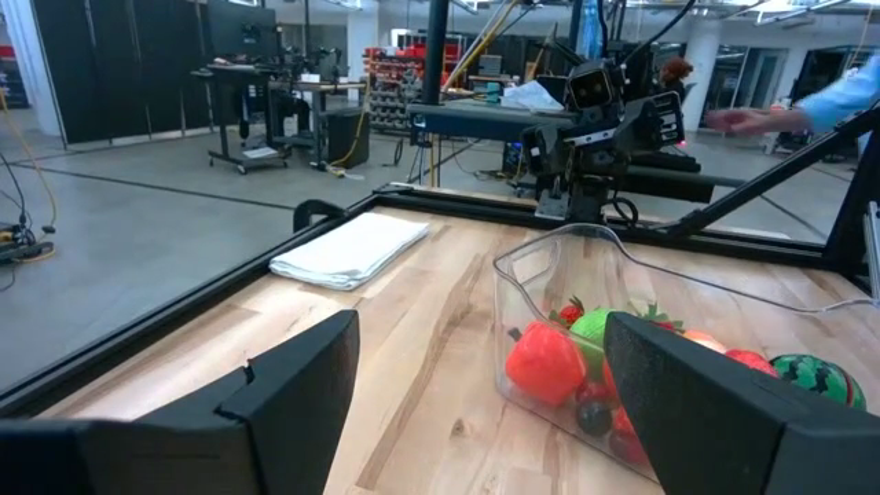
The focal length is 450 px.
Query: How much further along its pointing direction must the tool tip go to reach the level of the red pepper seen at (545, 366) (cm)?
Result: Roughly 19 cm
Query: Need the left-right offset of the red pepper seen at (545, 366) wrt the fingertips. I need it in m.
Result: Right 0.07 m
